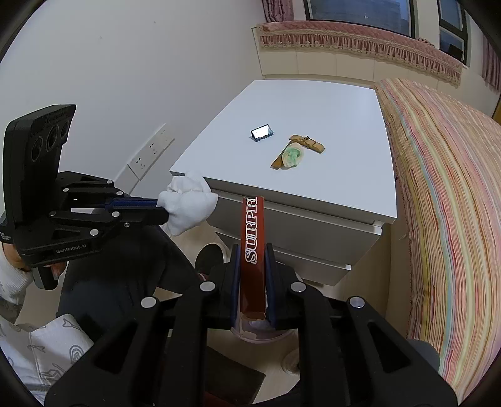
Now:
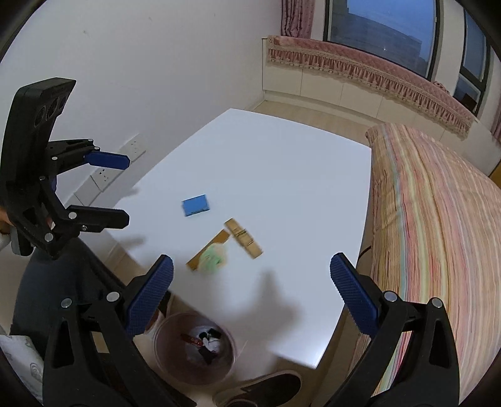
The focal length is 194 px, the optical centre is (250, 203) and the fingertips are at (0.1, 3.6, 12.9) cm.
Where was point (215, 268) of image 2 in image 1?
[296, 160]
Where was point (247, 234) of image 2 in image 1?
[310, 139]
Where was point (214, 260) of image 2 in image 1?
[294, 154]
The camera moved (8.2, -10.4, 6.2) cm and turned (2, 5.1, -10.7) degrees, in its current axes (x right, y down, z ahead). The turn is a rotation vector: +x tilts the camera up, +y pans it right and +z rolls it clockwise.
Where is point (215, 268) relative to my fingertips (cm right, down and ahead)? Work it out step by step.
Match in image 1: (296, 160)
Lens distortion: small
With the camera's turn undone = (296, 160) rotated by (-2, -5.1, 10.7) degrees = (284, 175)
Shift in y = 175 - 268 = -93 px
Pixels from centre = 175 - 203 = -28 px
Depth = (focal length · move down - pixels from centre · move ahead) / shift = (194 · (-10.4) - (-28) · 6.2) / (-93) = (-2017.6 - (-173.6)) / (-93) = -1844 / (-93) = 19.8 cm
Right of the camera ≈ -3.9 cm
Down from the camera ≈ 7.0 cm
From the fingertips = (right, down, depth) - fingertips = (-3.9, 7.0, 19.8) - (0.1, 3.6, 12.9) = (-4.0, 3.4, 6.9) cm
Would closing now pinch that exact spot? no
